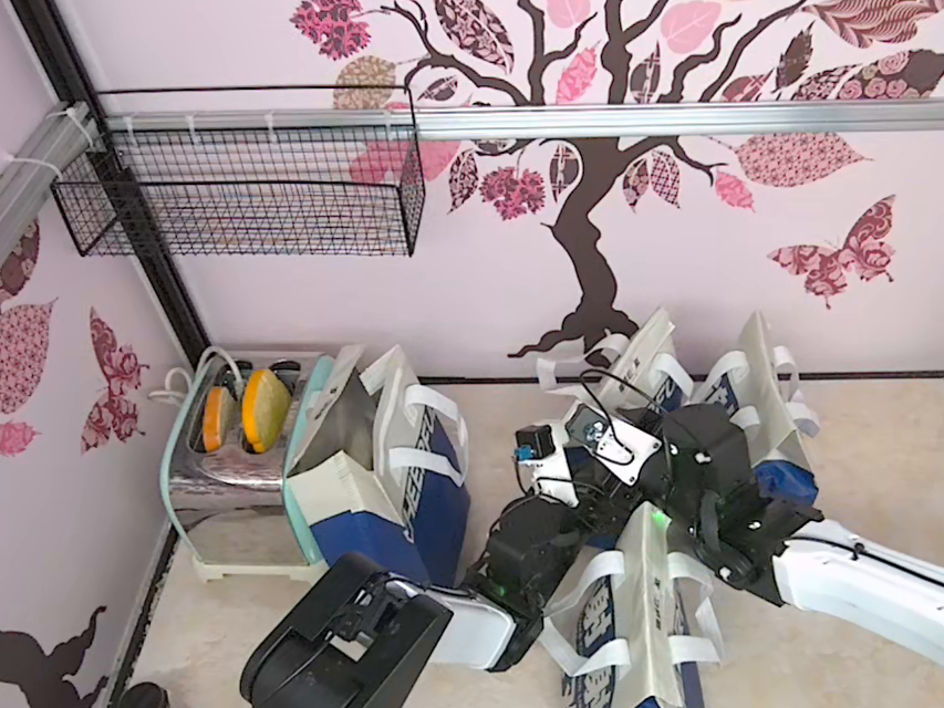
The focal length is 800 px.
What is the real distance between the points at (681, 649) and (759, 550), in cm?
12.8
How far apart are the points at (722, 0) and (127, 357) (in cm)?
84.2
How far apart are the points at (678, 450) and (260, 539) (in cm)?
55.1
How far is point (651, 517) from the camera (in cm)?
75.9
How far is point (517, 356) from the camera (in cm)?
124.6
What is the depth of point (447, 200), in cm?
105.3
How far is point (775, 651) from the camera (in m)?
0.954
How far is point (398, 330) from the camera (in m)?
1.209
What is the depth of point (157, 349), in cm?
112.2
